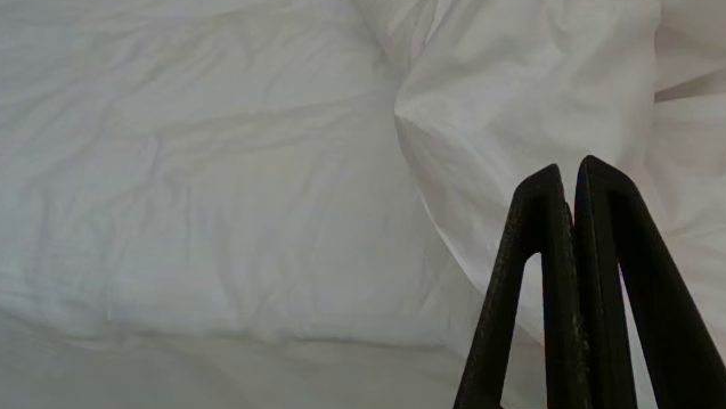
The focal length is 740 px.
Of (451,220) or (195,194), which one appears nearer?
(451,220)

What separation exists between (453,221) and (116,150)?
0.35 m

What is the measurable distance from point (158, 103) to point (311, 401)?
0.883 feet

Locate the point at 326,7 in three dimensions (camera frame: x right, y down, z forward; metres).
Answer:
(-0.031, -0.182, 0.709)

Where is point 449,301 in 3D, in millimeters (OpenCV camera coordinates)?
(53, 59, 449)

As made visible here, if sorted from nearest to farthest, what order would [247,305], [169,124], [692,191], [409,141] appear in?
[409,141]
[692,191]
[247,305]
[169,124]

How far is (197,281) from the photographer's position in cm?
50.3

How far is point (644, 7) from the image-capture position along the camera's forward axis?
0.34 m

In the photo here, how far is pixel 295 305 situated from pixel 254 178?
10.5cm

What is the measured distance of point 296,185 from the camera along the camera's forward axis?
52.3 centimetres

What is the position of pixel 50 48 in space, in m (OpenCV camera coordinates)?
(-0.270, -0.137, 0.720)

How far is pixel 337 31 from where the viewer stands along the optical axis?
66.8 cm

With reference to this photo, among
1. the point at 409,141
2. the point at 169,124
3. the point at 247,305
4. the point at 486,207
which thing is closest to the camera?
the point at 486,207

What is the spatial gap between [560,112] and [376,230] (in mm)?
207

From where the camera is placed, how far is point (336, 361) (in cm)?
48.4

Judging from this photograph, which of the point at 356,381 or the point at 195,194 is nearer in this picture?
the point at 356,381

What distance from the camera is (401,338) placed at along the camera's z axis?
45.8cm

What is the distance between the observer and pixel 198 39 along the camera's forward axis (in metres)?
0.70

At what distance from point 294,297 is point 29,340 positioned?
0.20 m

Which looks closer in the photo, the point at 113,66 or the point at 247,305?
the point at 247,305

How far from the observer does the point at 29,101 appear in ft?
2.15

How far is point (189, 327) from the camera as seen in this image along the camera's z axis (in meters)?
0.50

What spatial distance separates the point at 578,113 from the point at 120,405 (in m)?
0.43
